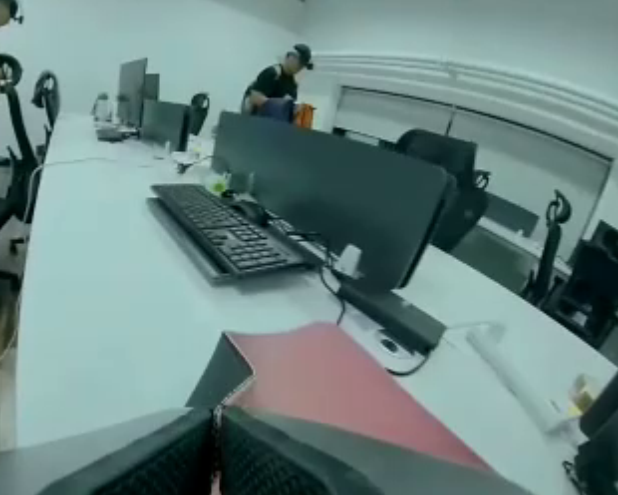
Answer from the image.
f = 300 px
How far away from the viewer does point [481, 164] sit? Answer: 3.30 metres.
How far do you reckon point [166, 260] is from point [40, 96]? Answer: 2.42 metres.
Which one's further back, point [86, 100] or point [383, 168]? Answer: Point [86, 100].
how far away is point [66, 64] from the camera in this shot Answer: 2.38 metres.
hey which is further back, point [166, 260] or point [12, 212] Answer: Point [12, 212].
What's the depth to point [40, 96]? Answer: 1.58 metres.
